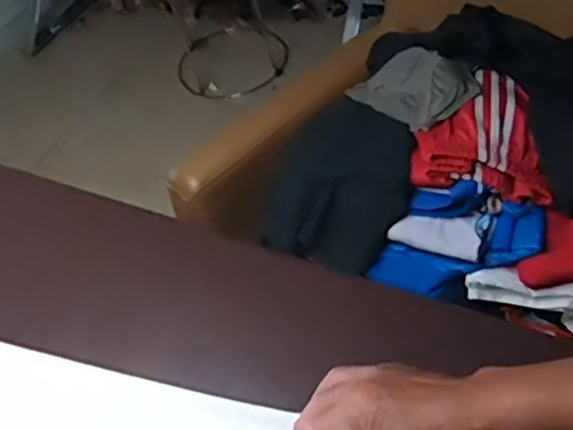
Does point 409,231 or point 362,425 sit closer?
point 362,425

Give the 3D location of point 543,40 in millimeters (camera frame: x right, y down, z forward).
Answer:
(375, -254, 964)

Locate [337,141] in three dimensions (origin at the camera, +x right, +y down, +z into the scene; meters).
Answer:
(0.072, -0.103, 0.960)

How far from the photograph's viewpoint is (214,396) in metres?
0.64

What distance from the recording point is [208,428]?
0.63 meters

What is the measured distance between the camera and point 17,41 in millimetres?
2370

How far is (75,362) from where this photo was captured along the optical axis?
70.3 cm

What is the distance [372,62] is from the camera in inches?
43.31

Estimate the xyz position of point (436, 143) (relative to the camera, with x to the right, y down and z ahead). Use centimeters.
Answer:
(18.9, -9.0, 85.6)

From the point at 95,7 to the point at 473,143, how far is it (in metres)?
1.82

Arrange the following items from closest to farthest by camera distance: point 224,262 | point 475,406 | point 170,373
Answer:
1. point 475,406
2. point 170,373
3. point 224,262

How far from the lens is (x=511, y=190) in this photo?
858mm

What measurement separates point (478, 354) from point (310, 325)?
153 mm

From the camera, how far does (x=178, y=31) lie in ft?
7.82

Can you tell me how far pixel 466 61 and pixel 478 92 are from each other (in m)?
0.09

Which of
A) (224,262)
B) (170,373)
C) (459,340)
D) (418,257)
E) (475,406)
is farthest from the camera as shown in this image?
(418,257)

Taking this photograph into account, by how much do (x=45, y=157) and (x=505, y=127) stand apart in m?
1.57

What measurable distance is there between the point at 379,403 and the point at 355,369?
0.05m

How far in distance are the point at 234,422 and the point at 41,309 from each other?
0.25 m

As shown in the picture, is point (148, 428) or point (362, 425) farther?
point (148, 428)

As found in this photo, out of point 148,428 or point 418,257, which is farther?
point 418,257

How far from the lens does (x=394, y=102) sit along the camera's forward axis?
0.95m

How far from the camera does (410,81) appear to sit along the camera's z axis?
0.95 m
